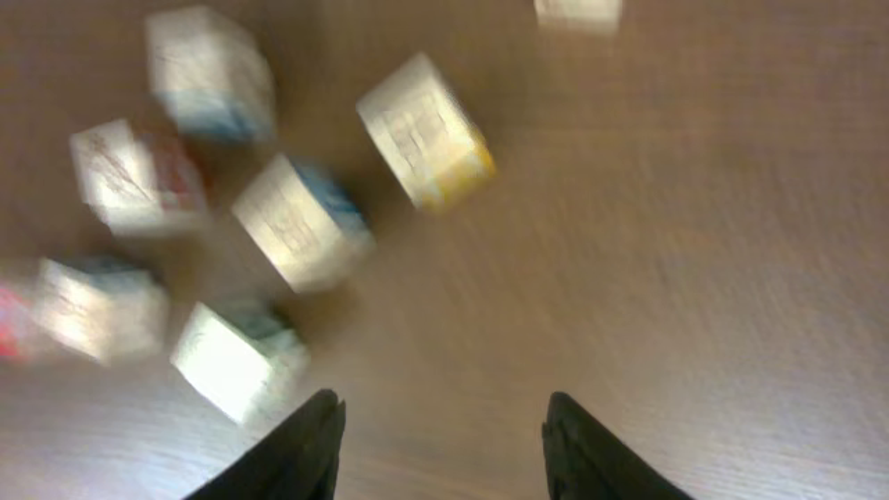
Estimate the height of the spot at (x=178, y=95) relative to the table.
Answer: 3.1 cm
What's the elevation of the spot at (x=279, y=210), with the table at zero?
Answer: 3.1 cm
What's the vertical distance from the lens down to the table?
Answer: 17.6 cm
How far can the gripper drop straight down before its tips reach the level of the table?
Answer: 8.5 cm
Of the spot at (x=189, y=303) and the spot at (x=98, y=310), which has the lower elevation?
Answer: the spot at (x=189, y=303)
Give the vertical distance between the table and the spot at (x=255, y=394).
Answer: 2.3 cm
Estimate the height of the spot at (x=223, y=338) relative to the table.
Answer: 3.1 cm
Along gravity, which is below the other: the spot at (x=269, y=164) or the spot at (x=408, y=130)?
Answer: the spot at (x=269, y=164)
